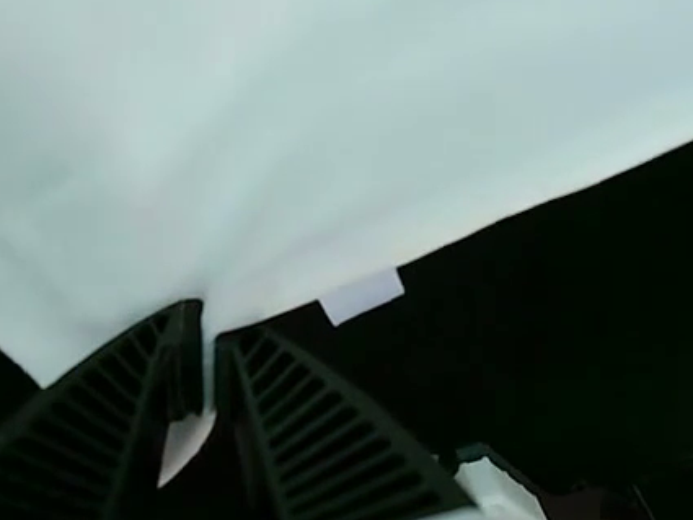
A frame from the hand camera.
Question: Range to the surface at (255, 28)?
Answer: 0.133 meters

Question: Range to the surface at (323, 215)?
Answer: 0.150 meters

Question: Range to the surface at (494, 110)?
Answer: 0.149 meters

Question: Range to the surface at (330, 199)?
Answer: 0.149 meters

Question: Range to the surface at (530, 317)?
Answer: 0.189 meters

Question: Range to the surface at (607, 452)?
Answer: 0.238 meters

